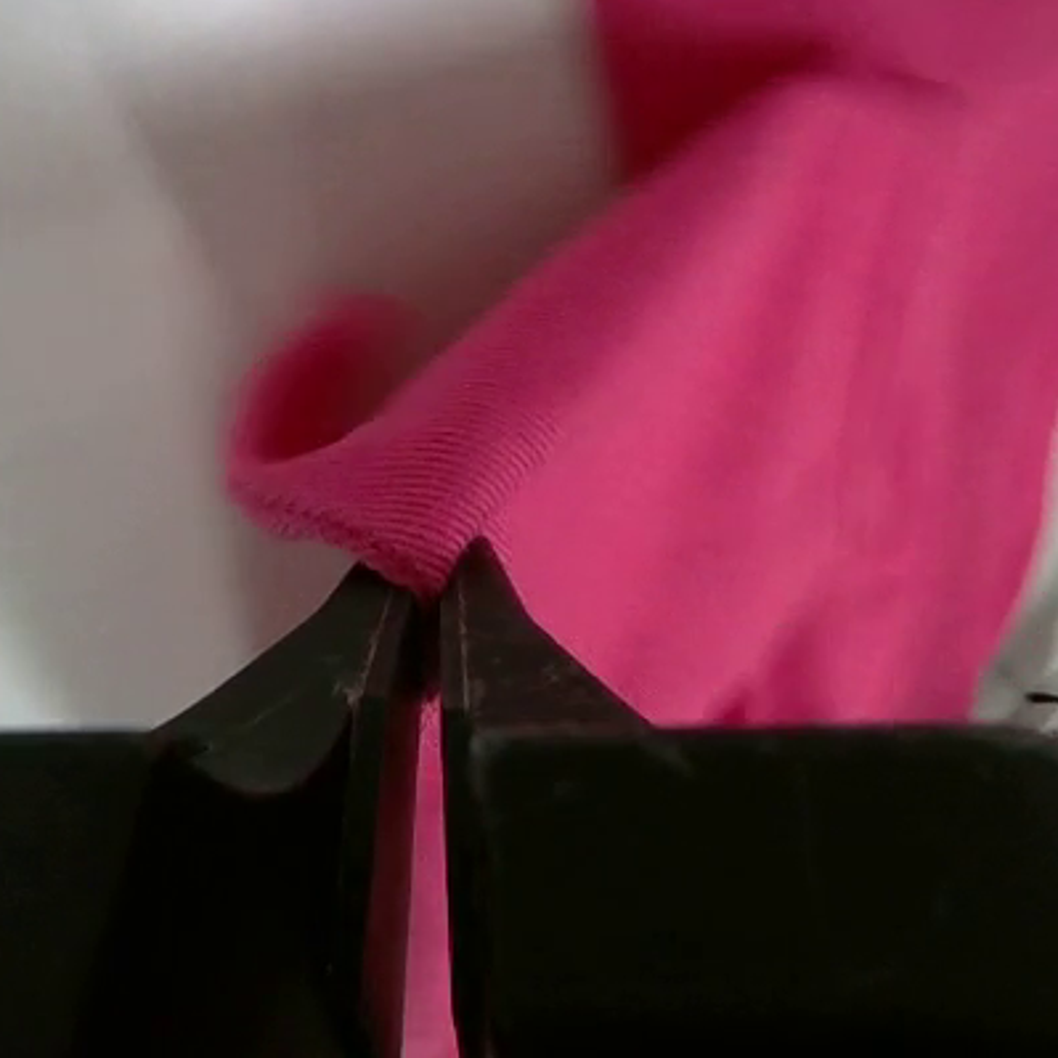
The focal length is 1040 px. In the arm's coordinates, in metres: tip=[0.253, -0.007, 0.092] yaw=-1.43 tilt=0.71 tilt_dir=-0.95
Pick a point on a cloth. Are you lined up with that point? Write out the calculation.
Cloth: pixel (743, 436)
Going straight down, the gripper lands at: (202, 344)
Gap right in the image ≈ 0.135 m
Gap up in the image ≈ -0.060 m
Image right, in the arm's axes = (cos(yaw), sin(yaw)) = (cos(-1.43), sin(-1.43)) = (0.140, -0.990)
Image up, in the arm's axes = (-sin(yaw), cos(yaw)) = (0.990, 0.140)
Move = gap right × image right + gap up × image up = 0.135 × (0.140, -0.990) + (-0.060) × (0.990, 0.140) = (-0.040, -0.142) m
New position = tip + move = (0.253, -0.007) + (-0.040, -0.142) = (0.213, -0.149) m
Distance to move = √((-0.040)² + (-0.142)²) = 0.148 m
Lined up (within 0.02 m)? 0.148 ≥ 0.02, so no
